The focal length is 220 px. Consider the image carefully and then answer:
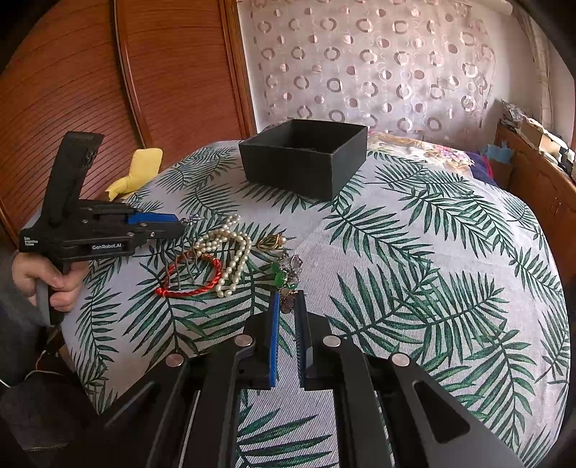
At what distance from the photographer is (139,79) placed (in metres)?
0.573

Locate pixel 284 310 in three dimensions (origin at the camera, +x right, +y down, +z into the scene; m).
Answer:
(-0.002, 0.047, 0.149)

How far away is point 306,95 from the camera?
1.809m

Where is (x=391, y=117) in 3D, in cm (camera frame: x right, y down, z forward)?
(94.6, -113.3, 161.9)

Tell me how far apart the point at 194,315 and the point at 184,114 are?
1097 millimetres

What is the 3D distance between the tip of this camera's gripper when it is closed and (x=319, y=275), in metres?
0.048

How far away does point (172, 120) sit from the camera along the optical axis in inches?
32.68

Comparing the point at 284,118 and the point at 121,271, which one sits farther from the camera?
the point at 284,118

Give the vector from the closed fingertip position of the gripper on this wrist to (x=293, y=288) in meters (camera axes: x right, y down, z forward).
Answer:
(0.003, -0.003, 0.032)

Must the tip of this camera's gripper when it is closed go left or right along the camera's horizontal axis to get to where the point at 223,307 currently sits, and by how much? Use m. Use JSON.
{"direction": "left", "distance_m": 0.049}

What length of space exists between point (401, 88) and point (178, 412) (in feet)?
7.164

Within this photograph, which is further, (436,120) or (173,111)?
(436,120)

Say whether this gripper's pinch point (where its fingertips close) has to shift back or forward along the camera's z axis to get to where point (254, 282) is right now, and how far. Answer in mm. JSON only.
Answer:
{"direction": "forward", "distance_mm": 43}

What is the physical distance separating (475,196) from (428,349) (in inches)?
9.48

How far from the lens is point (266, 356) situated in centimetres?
7.4

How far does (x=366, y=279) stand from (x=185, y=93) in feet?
3.816

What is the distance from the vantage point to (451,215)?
0.199m

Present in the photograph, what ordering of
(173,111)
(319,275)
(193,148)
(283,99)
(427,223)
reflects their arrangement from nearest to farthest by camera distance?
(319,275), (427,223), (173,111), (193,148), (283,99)

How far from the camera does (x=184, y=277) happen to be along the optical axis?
0.185 m

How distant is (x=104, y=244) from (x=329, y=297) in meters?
0.178

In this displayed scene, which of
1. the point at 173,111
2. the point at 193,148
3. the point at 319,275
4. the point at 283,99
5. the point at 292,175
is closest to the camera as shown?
the point at 319,275

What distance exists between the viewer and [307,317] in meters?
0.098

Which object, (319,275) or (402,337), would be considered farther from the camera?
(319,275)

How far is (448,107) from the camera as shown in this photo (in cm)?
126.7

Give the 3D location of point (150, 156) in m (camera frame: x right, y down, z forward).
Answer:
(-0.430, -0.271, 0.565)

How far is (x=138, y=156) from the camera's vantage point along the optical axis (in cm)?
52.1

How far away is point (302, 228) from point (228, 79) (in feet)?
4.370
